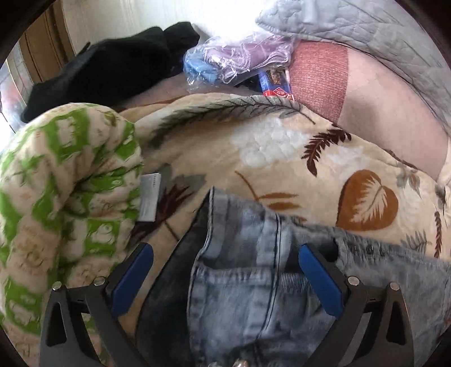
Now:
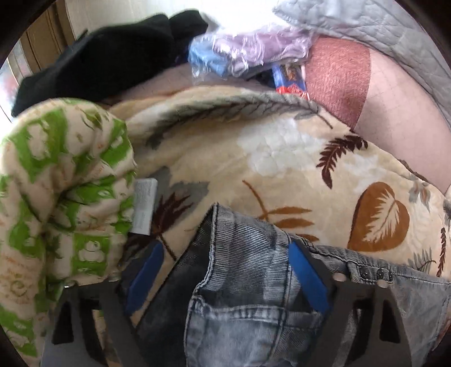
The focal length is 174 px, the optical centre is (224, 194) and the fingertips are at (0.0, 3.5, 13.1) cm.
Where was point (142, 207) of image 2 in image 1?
[148, 197]
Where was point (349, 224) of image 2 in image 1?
[336, 206]
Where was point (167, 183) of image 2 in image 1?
[169, 177]
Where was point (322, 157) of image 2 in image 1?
[307, 149]
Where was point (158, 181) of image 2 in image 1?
[161, 175]
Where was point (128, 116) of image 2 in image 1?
[134, 120]
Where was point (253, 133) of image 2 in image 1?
[243, 131]
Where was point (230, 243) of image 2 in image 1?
[225, 216]
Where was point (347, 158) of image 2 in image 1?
[331, 150]
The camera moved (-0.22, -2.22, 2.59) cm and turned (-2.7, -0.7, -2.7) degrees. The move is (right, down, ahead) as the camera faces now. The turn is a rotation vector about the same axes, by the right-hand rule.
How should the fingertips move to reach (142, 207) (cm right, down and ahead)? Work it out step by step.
In image 1: (148, 197)
Lens distortion: small
Corrected for the turn = (148, 197) rotated by (2.7, 0.7, 2.7) degrees = (151, 185)
Disparity in y = 185 - 207 = -22 px
Pixels from centre = 185 - 194 = -9 px
Depth = (focal length * move down - pixels from centre * move ahead) / disparity = (174 * (-2.22) - (-9) * 2.59) / (-22) = (-386.28 - (-23.31)) / (-22) = -362.97 / (-22) = 16.5 cm
Right of the camera ≈ -8.6 cm
Down from the camera ≈ 1.3 cm
Offset = (right, down, depth) - fingertips = (-8.6, 1.3, 16.5) - (0.0, 3.5, 13.1) = (-8.6, -2.2, 3.4) cm
If I closed now, would that point be between the fingertips? no
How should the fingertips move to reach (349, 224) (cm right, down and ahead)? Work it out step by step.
In image 1: (336, 206)
Lens distortion: too large to triangulate
Depth by eye ≈ 17.1 cm
Right of the camera ≈ 15.4 cm
Down from the camera ≈ 3.6 cm
Offset = (right, down, depth) - fingertips = (15.4, 3.6, 17.1) - (0.0, 3.5, 13.1) = (15.4, 0.1, 4.0) cm
If I closed now, would that point be between the fingertips? no
